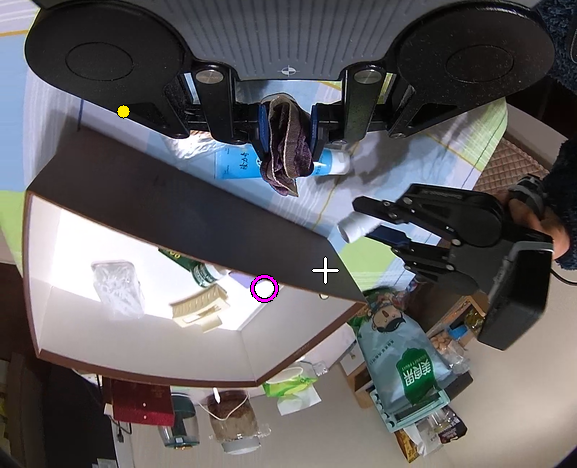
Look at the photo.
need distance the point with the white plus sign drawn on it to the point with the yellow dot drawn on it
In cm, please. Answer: A string stretched from the point with the white plus sign drawn on it to the point with the yellow dot drawn on it would measure 25.8 centimeters.
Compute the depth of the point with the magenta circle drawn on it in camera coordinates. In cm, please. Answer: The distance between the lens and the point with the magenta circle drawn on it is 40.9 centimeters.
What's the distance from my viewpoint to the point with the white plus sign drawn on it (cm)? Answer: Measured from the camera, the point with the white plus sign drawn on it is 28.9 centimeters away.
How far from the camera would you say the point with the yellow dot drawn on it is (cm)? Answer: The depth of the point with the yellow dot drawn on it is 6.5 centimeters.
